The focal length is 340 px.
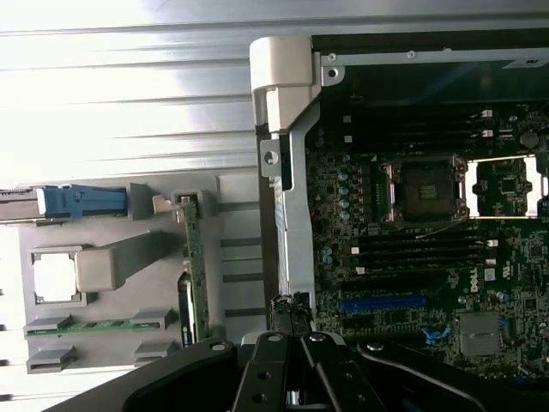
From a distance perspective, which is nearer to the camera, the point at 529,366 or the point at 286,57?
the point at 286,57

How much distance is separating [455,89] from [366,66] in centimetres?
14.7

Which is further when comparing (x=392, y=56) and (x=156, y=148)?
(x=156, y=148)

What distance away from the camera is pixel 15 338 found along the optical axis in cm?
37.5

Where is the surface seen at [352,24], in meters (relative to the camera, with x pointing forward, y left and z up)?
(0.369, -0.087, 0.204)

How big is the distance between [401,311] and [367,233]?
3.68 inches

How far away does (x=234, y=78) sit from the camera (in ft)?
1.21

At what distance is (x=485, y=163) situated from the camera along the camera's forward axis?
1.194 feet

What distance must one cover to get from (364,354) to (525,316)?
38.0 centimetres

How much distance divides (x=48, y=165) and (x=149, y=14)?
200 mm

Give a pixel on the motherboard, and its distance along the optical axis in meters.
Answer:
(412, 257), 0.362 meters

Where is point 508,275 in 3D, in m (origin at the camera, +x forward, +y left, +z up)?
(0.369, -0.259, -0.072)

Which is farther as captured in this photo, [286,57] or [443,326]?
[443,326]

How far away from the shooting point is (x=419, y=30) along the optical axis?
370 mm

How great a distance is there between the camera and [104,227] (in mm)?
365

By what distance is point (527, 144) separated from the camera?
0.36 metres

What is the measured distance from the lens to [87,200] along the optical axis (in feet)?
0.84

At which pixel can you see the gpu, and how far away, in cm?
[193,267], 30.0 cm

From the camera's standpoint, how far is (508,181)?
36.5 centimetres
